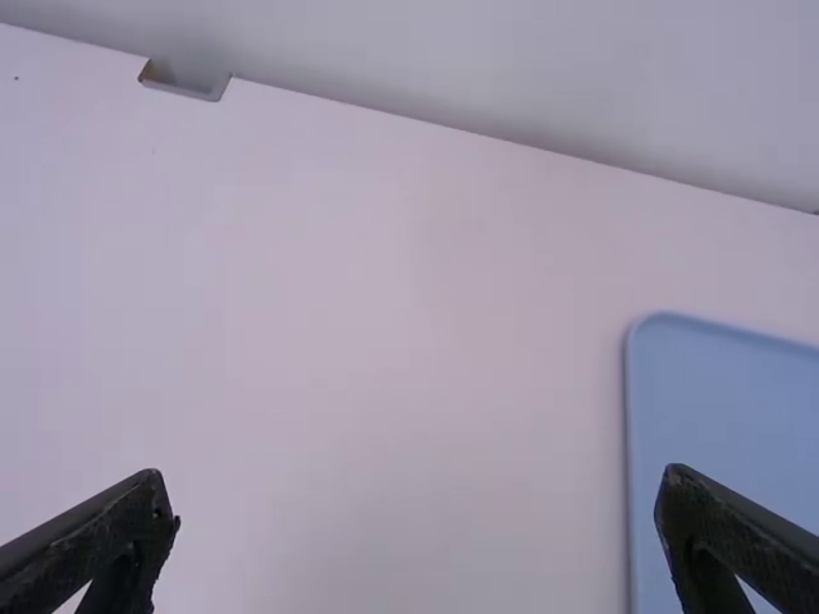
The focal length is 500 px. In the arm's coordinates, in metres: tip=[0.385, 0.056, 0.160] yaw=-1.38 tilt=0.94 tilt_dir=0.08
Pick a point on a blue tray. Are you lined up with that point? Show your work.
Blue tray: at (721, 397)
Spot straight below the gripper: (359, 545)
Gap right in the picture ≈ 0.240 m
Gap up in the picture ≈ 0.092 m
Picture right, in the arm's axes = (cos(yaw), sin(yaw)) = (cos(-1.38), sin(-1.38)) = (0.190, -0.982)
Picture up, in the arm's axes = (-sin(yaw), cos(yaw)) = (0.982, 0.190)
Move = gap right × picture right + gap up × picture up = 0.240 × (0.190, -0.982) + 0.092 × (0.982, 0.190) = (0.136, -0.218) m
Target = tip + move = (0.385, 0.056) + (0.136, -0.218) = (0.521, -0.162) m
Distance to move = √(0.136² + (-0.218)²) = 0.257 m
Lined up (within 0.02 m)? 0.257 ≥ 0.02, so no
